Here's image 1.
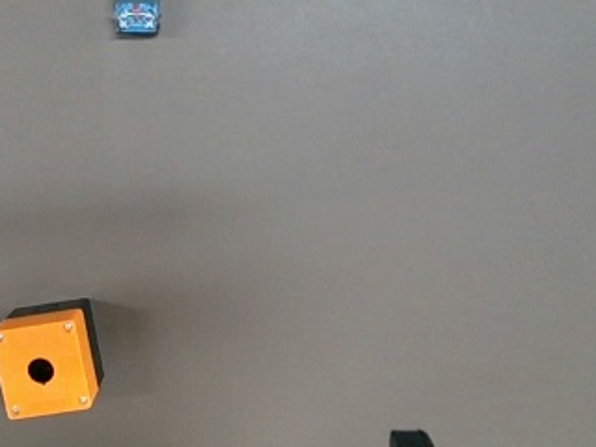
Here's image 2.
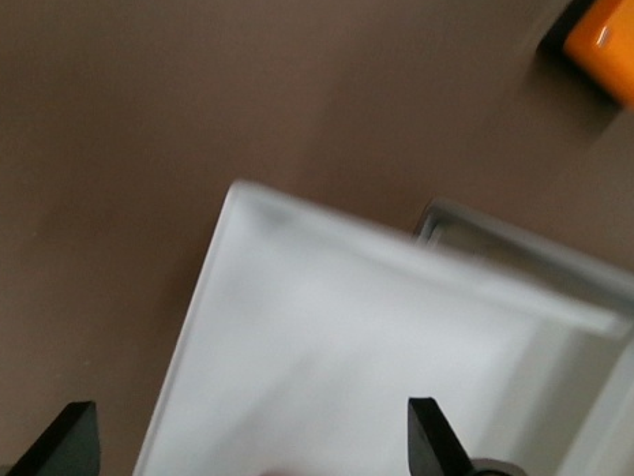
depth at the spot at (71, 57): 35 cm.
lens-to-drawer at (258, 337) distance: 27 cm.
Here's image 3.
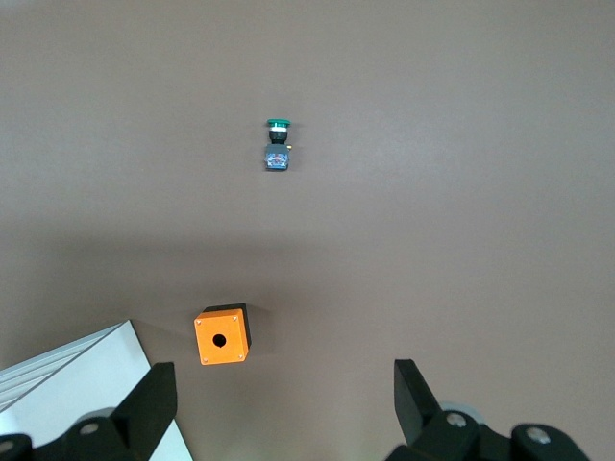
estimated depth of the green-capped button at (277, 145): 59 cm.
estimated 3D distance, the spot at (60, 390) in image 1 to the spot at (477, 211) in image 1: 39 cm.
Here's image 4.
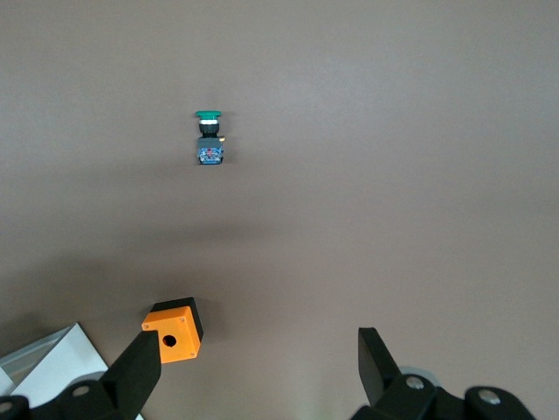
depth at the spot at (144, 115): 52 cm.
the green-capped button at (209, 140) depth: 50 cm.
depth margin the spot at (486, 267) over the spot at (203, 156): 9 cm.
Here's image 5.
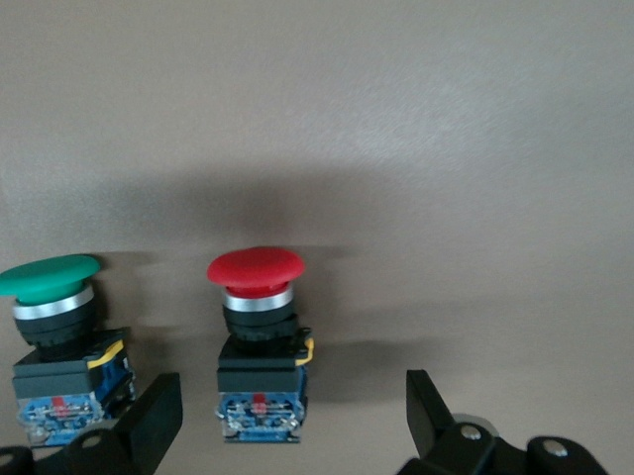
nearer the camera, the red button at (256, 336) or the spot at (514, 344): The red button at (256, 336).
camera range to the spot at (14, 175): 17 cm.
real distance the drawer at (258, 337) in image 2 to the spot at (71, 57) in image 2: 24 cm.
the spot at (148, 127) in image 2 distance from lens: 37 cm.
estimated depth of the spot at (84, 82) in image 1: 60 cm.
